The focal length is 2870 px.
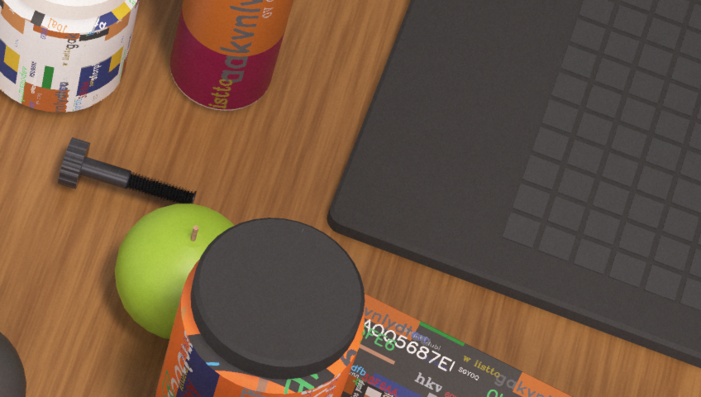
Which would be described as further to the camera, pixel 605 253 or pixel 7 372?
pixel 605 253

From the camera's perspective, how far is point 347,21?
1514mm

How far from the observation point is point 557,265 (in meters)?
1.441

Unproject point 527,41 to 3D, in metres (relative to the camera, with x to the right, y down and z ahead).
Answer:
(0.093, -0.083, 1.514)

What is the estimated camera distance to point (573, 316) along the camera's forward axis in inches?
56.44

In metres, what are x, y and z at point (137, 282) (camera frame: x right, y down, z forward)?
(-0.100, 0.039, 1.351)

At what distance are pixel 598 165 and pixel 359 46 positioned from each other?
0.463 feet

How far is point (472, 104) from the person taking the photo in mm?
1485

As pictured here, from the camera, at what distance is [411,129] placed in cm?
146.9

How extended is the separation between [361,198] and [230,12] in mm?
120

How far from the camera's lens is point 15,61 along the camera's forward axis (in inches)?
55.76

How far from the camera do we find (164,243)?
4.427ft

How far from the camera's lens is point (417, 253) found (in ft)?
4.698

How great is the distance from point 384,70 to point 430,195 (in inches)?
3.09

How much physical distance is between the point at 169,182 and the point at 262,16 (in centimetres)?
10.2

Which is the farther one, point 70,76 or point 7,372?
point 70,76

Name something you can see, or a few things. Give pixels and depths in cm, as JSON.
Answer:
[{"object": "jar", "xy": [266, 316], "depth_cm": 123.3}]
